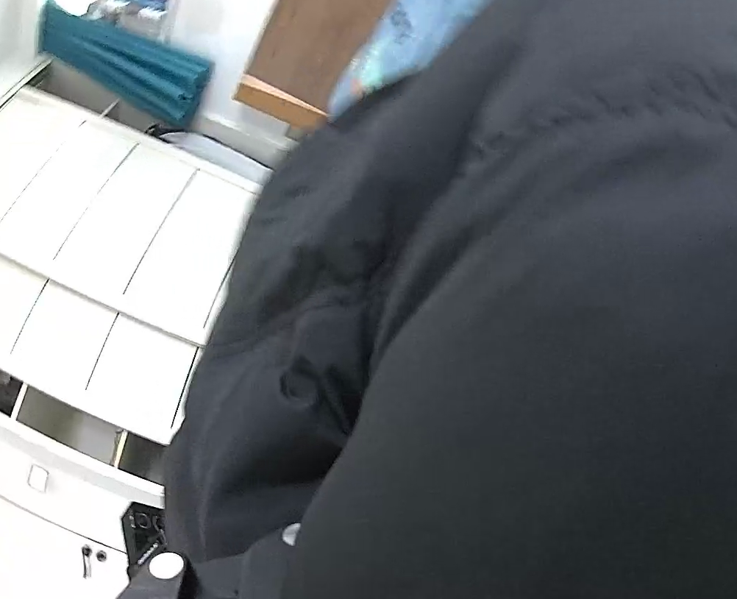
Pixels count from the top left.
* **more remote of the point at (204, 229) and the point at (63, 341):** the point at (204, 229)
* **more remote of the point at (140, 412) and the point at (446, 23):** the point at (140, 412)
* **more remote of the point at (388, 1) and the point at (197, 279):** the point at (197, 279)
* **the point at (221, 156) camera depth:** 1.8 metres
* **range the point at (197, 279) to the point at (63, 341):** 0.5 metres
